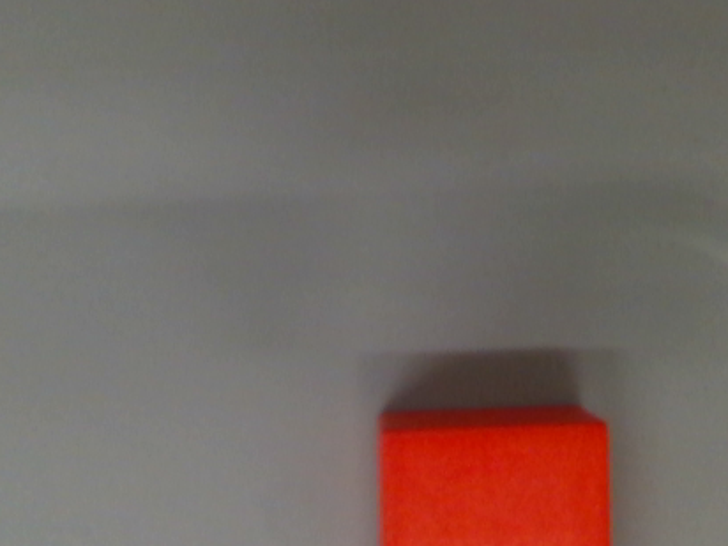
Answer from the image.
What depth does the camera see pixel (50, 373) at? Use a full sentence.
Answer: In this image, the depth of pixel (50, 373) is roughly 227 millimeters.
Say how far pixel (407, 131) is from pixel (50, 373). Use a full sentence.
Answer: The distance from pixel (407, 131) to pixel (50, 373) is 90 millimeters.
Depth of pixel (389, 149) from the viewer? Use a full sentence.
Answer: Looking through the camera, pixel (389, 149) is about 228 millimeters away.
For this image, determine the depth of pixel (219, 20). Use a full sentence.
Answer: Pixel (219, 20) has a depth from the camera of 225 millimeters.
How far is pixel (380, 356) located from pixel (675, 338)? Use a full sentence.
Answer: The distance of pixel (380, 356) from pixel (675, 338) is about 64 millimeters.
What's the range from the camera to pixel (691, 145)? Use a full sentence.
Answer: In camera coordinates, pixel (691, 145) has a depth of 230 millimeters.
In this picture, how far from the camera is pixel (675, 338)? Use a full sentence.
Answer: Relative to the camera, pixel (675, 338) sits at a depth of 232 millimeters.
